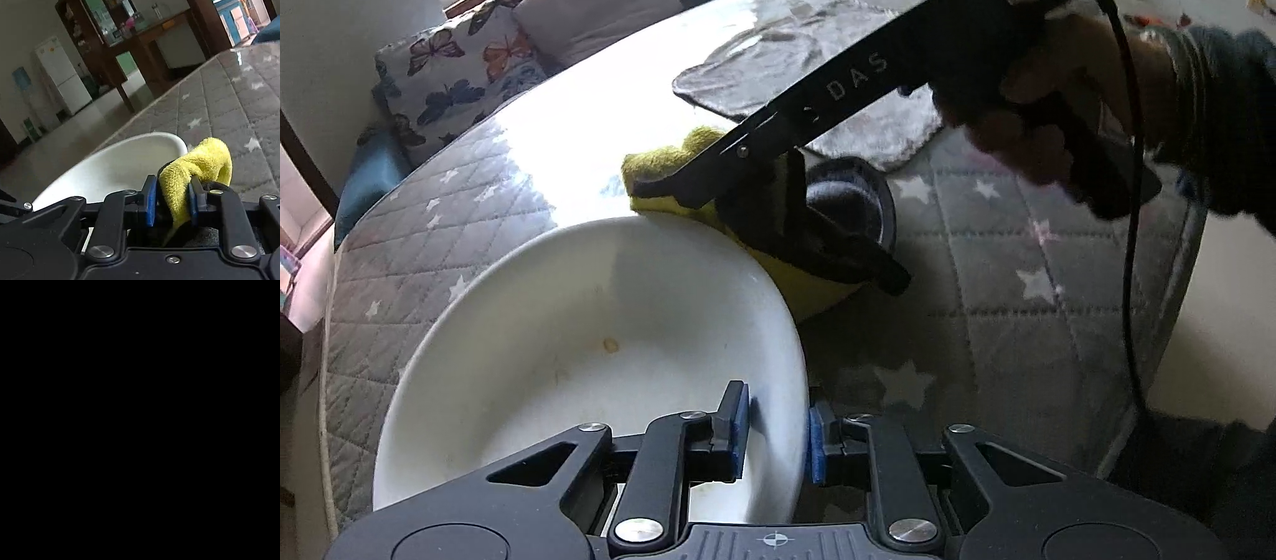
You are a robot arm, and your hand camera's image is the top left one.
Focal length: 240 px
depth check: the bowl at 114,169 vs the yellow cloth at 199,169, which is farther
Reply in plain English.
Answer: My answer is the bowl.
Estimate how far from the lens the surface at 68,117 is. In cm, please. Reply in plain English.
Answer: It's roughly 436.7 cm from the lens.
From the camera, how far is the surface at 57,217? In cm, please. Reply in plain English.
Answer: It's roughly 8.4 cm from the lens.
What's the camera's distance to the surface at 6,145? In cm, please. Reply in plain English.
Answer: It's about 421.0 cm away.
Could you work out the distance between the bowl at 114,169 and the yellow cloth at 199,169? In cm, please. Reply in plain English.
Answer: Best guess: 19.6 cm.
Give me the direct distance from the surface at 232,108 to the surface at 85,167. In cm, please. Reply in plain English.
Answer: That's roughly 22.6 cm.
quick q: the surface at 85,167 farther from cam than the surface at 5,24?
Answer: No.
